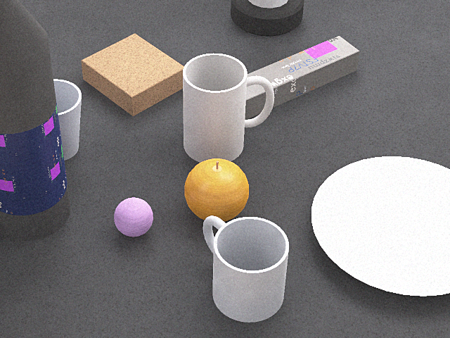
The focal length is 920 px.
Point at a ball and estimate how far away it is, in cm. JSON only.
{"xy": [133, 217], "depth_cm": 98.7}
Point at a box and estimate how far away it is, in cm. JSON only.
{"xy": [133, 74], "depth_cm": 117.6}
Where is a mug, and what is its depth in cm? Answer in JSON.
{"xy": [218, 110], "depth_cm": 104.6}
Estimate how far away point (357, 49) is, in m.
1.224
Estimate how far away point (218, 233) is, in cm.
91.8
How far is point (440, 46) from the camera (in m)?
1.291
